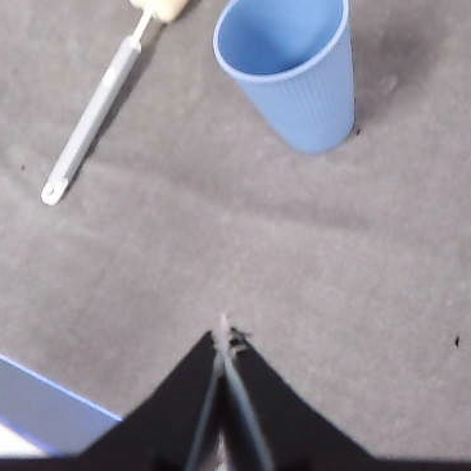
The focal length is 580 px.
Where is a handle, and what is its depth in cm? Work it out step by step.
Position in the image: (75, 152)
Endpoints: (46, 203), (135, 39)
Apparent size = sqrt((135 - 46)^2 + (203 - 39)^2) = 187 px
Real size ≈ 16.7 cm
Distance from the camera = focal length * real size / apparent size = 580 * 16.7 / 187 = 51.8 cm
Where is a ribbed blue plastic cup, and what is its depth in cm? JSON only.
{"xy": [282, 31], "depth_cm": 38.9}
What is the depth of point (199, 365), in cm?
11.0
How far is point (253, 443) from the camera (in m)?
0.087
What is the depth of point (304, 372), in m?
0.369
